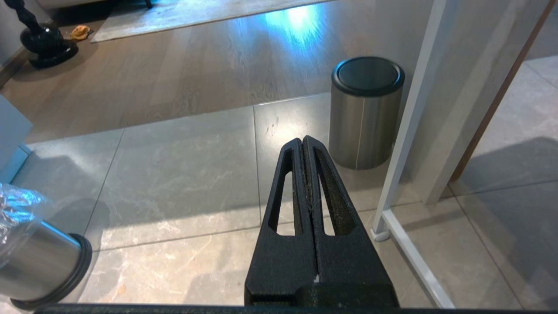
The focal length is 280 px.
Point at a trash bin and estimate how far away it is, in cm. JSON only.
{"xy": [367, 76], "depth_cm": 79.6}
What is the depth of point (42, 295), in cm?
75.9
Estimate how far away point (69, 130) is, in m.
1.27
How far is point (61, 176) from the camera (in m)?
1.09
